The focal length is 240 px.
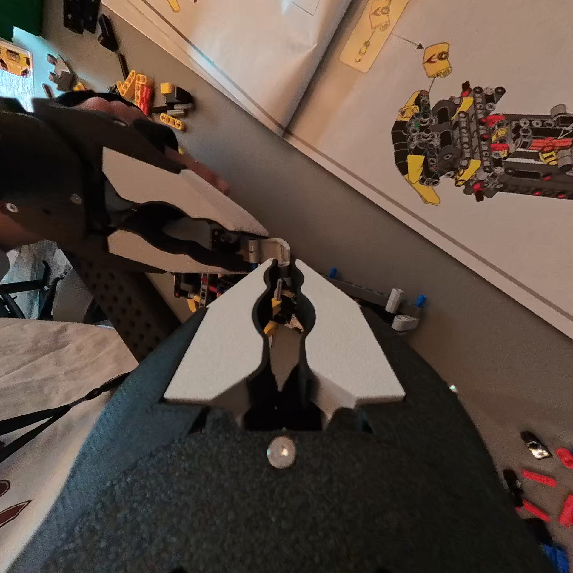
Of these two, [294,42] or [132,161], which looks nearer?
[132,161]

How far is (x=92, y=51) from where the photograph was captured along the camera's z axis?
273mm

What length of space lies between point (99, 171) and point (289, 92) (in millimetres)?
132

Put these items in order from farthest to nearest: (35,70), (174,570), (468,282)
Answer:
(35,70) > (468,282) > (174,570)

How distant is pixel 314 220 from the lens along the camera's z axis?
194mm

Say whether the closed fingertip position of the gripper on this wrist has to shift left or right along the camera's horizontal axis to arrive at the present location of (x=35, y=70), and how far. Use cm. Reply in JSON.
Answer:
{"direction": "left", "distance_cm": 34.6}

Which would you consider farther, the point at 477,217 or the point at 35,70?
the point at 35,70

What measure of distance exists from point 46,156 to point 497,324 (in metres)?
0.281

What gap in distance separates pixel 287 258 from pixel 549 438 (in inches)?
7.96

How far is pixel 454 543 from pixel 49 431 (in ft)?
1.426

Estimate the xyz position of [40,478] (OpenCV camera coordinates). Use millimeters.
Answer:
(-277, 216, 271)

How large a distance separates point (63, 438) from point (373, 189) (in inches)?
17.33

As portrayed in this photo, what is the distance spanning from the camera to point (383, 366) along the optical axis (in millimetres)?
72

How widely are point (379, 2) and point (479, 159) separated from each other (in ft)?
0.369

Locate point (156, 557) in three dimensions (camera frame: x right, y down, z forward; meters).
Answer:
(-0.020, 0.042, 0.038)

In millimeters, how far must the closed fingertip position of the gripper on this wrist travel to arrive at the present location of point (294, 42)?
146

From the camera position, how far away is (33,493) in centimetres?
26.3

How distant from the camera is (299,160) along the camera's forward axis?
0.191 m

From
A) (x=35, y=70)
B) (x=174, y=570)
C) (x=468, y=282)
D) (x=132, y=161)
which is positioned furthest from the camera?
(x=35, y=70)

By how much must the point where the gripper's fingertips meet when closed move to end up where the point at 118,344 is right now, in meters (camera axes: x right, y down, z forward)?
(-0.256, 0.103, 0.215)

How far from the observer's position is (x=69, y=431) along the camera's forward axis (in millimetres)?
301

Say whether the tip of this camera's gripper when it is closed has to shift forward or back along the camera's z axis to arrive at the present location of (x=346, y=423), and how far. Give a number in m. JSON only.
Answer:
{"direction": "back", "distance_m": 0.095}

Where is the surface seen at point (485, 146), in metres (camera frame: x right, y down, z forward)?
(0.114, -0.080, 0.138)

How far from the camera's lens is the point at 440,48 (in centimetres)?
13.7

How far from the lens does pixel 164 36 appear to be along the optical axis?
0.735ft

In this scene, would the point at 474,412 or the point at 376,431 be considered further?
the point at 474,412

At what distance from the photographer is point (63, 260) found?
1955mm
